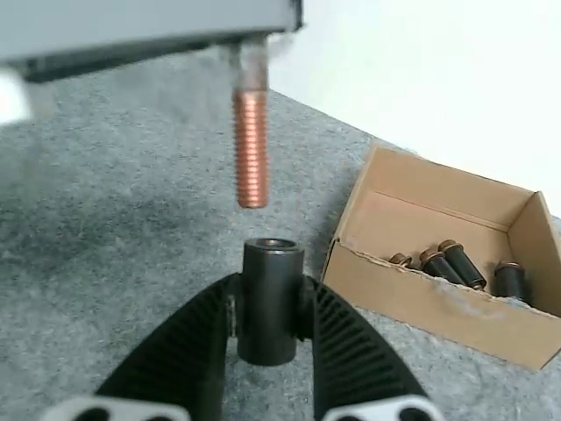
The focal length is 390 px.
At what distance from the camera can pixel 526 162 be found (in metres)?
0.412

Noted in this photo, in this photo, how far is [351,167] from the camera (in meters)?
0.427

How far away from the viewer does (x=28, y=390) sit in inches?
7.76

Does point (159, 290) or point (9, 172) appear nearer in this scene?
point (159, 290)

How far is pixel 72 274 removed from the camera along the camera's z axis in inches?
10.16

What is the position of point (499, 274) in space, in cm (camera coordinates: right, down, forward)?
(15.9, 4.8, 30.3)

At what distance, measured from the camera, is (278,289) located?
0.370 ft

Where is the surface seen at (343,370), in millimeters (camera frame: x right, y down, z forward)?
(11, 35, 86)

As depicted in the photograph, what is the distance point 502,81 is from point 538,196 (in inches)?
5.23

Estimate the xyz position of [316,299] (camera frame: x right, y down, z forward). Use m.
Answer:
(0.007, 0.025, 0.113)

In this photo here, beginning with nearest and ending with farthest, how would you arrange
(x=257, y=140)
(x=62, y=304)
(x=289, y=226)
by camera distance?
(x=257, y=140), (x=62, y=304), (x=289, y=226)

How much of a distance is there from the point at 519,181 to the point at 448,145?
83 mm

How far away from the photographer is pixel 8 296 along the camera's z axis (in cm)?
23.8

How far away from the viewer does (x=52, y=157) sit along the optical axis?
0.356 m

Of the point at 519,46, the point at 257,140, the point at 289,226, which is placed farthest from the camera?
the point at 519,46

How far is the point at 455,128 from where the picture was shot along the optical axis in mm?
440

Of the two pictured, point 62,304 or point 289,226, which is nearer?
point 62,304

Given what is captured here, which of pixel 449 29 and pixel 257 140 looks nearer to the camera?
pixel 257 140

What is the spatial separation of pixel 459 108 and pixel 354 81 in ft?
0.426

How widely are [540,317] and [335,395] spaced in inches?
7.90

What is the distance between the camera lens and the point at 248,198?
0.101 m

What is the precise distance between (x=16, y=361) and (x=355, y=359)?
20.3 centimetres

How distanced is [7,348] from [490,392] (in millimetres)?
274
